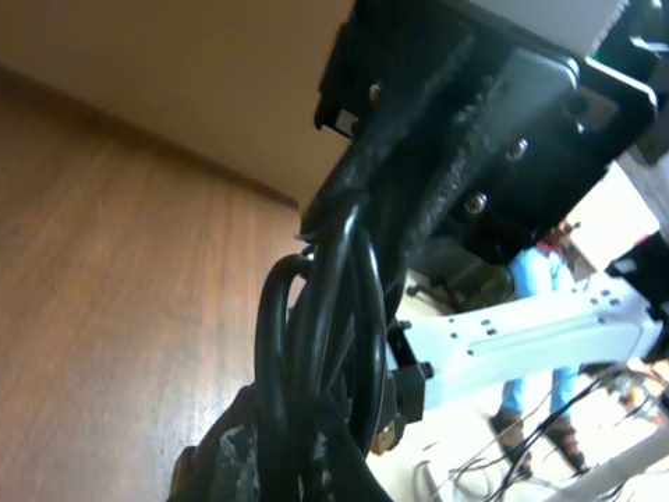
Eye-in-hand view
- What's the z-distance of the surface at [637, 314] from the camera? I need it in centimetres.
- 37.3 cm
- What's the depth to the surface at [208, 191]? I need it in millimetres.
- 749 mm
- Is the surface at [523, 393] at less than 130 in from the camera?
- yep
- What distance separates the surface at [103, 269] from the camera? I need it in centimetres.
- 48.9 cm
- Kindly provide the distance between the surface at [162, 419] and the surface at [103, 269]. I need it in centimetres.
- 19.2 cm
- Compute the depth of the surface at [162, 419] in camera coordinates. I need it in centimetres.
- 39.8 cm
